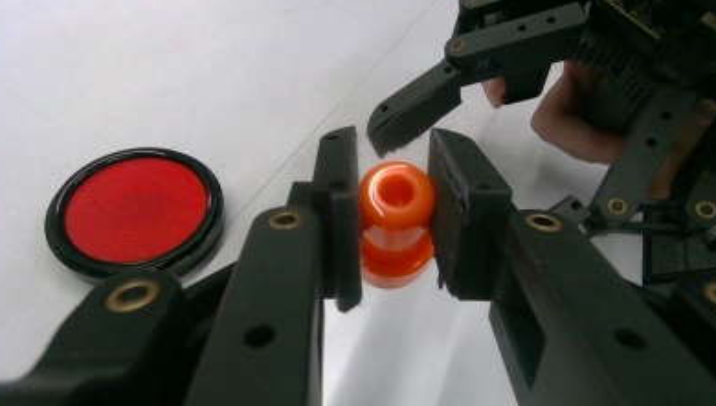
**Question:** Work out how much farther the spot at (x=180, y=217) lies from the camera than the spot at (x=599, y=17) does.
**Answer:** About 38 millimetres

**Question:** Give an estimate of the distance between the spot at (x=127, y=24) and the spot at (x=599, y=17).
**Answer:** About 275 millimetres

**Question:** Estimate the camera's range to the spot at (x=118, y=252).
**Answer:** About 160 millimetres

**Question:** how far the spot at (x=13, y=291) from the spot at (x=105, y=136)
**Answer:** About 86 millimetres

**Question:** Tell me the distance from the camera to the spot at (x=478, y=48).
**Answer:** About 142 millimetres

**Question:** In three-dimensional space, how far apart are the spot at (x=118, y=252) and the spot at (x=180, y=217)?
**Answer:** About 27 millimetres

